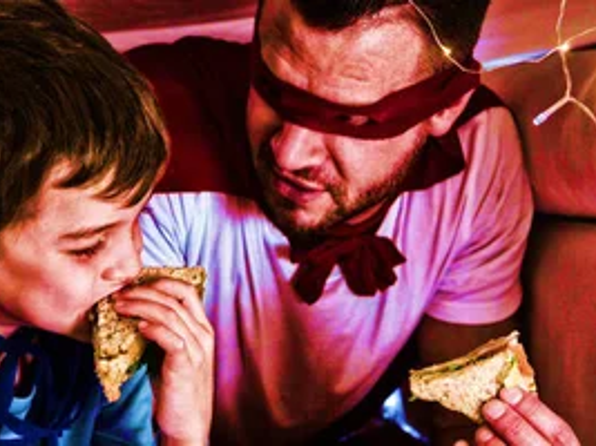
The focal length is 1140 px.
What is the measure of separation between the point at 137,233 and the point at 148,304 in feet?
0.23

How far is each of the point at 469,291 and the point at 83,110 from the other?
45 centimetres

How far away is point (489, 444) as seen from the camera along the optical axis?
114cm

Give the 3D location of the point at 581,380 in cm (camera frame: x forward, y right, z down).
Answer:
(121, 30, 17)

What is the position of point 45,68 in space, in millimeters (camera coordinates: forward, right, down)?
(1000, -223, -137)

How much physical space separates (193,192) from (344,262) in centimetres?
17

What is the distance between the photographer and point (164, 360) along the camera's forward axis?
3.66 ft

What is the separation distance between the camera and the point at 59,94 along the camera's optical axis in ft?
3.26

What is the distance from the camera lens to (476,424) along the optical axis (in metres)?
1.19

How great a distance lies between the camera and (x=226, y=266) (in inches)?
45.6

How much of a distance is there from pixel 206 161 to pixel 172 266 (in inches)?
4.4

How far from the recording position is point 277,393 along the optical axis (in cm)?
122

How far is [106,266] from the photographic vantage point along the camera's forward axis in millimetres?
1063

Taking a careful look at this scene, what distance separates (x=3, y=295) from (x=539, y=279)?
547 millimetres

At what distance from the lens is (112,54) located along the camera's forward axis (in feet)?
3.46

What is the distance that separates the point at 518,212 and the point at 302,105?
0.92 feet

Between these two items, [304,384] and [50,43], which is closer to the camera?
[50,43]

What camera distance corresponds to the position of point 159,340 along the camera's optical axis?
1.08 m

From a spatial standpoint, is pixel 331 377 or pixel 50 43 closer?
pixel 50 43

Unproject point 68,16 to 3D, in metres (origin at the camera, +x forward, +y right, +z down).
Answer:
(1.08, -0.22, -0.20)
